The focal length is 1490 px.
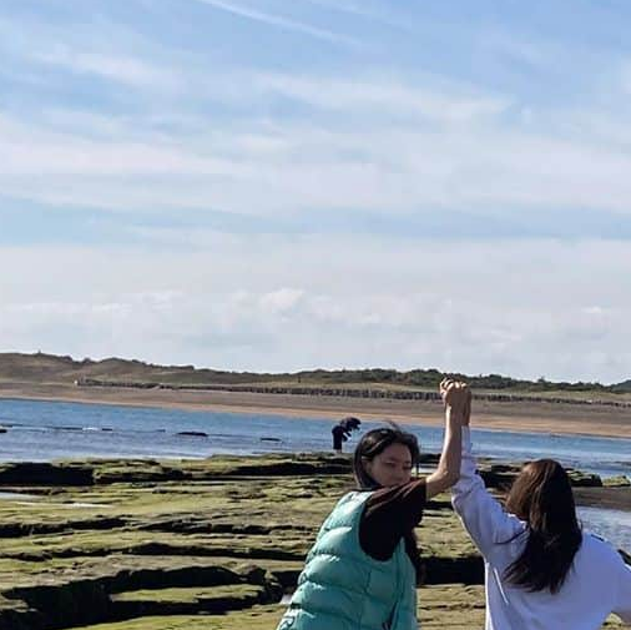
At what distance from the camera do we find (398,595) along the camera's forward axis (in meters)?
6.04

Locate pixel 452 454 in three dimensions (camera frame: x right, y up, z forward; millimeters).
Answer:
(567, -581, 6146)

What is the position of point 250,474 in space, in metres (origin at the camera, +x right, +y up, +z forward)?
(-1.97, -4.82, 44.78)

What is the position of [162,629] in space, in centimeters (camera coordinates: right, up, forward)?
(-166, -342, 1615)

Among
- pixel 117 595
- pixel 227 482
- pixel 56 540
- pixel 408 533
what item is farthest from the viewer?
pixel 227 482

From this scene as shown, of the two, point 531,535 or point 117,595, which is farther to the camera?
point 117,595

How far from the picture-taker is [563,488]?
628 centimetres

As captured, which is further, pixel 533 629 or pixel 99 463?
pixel 99 463

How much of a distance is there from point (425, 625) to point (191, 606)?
3302mm

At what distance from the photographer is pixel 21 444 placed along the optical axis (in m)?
68.2

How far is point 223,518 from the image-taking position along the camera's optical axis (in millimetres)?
26790

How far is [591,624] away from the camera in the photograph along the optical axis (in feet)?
20.7

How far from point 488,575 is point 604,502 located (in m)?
38.7

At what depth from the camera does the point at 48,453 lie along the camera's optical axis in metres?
60.2

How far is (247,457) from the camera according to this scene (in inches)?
2014

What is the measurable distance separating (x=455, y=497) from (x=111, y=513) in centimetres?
2219

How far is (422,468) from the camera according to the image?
195ft

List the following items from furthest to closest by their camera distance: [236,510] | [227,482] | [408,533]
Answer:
[227,482] > [236,510] > [408,533]

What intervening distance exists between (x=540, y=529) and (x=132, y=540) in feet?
55.6

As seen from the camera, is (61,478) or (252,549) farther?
(61,478)

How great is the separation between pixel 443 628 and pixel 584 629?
32.1ft

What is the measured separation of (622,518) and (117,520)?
1790 cm

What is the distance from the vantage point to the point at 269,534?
24.8 metres
